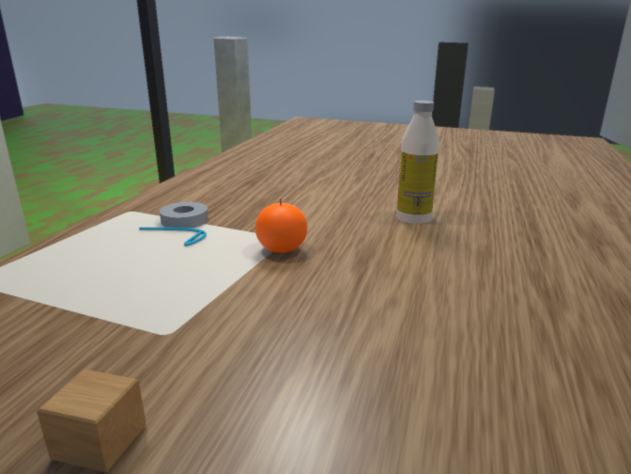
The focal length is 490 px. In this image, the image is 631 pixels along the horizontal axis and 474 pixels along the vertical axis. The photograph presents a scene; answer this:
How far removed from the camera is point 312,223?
78.9 cm

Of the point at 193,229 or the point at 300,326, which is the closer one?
the point at 300,326

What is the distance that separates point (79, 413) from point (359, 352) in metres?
0.242

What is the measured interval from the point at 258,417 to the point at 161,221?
45.7 cm

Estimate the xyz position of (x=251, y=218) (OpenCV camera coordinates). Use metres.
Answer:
(-0.103, -0.030, 0.807)

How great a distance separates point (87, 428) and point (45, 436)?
1.61 inches

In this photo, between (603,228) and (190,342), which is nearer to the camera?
(190,342)

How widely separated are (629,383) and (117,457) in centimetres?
43.2

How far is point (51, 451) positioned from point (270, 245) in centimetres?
35.4

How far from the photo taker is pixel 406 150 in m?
0.758

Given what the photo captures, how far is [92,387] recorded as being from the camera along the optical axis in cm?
36.7

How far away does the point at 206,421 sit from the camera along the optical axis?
15.61 inches

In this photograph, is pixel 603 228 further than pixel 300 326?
Yes

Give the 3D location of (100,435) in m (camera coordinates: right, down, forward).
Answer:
(-0.143, 0.133, 0.341)

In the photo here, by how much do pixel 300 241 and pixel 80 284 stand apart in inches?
10.69

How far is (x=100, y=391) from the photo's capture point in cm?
36.2

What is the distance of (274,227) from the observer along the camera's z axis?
648mm

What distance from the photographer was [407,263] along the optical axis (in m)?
0.655

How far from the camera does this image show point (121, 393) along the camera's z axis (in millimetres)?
360

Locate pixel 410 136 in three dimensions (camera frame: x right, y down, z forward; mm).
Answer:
(146, -153, 747)

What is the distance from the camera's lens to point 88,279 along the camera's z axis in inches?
24.21
